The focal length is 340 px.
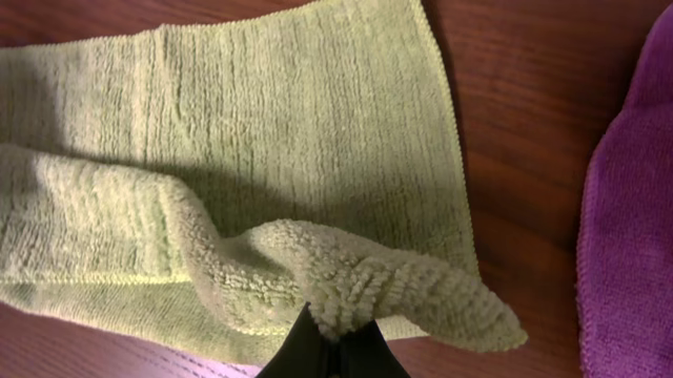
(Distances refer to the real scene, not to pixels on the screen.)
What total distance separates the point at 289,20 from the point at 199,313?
15.4cm

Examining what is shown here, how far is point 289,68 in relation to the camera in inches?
7.01

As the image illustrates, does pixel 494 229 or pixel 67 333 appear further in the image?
pixel 67 333

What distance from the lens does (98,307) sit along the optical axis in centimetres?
16.0

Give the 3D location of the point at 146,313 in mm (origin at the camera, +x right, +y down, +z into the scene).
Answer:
(-85, 58, 154)

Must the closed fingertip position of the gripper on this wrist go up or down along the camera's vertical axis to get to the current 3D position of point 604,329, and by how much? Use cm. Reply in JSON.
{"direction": "down", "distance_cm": 2.4}

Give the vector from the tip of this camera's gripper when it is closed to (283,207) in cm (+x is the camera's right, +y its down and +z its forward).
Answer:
(-2.4, -2.5, 7.2)

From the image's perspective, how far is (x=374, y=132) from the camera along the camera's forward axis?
167 mm

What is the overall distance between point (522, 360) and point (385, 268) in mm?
109

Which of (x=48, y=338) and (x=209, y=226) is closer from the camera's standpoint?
(x=209, y=226)

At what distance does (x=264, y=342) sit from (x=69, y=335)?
0.119 metres

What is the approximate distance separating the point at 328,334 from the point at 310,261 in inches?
0.99

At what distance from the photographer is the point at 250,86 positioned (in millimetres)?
179

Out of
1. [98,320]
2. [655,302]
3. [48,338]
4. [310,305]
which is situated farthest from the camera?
[48,338]

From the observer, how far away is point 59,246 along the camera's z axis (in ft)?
0.554

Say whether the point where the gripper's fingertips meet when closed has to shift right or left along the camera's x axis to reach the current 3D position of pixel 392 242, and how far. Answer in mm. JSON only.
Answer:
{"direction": "right", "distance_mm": 28}

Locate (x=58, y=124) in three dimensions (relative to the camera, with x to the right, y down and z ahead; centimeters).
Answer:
(-15.9, -3.7, 19.6)

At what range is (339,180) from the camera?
16.5 cm

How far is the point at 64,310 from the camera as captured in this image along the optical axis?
0.163 meters

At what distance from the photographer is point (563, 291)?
0.148m

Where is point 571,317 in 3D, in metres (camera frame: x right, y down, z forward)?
(0.103, 0.056, 0.146)

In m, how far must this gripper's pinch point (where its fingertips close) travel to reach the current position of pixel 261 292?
0.030

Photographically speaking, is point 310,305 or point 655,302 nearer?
point 310,305

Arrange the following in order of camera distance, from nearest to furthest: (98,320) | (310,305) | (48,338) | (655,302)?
(310,305) → (655,302) → (98,320) → (48,338)

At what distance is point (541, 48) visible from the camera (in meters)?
0.166
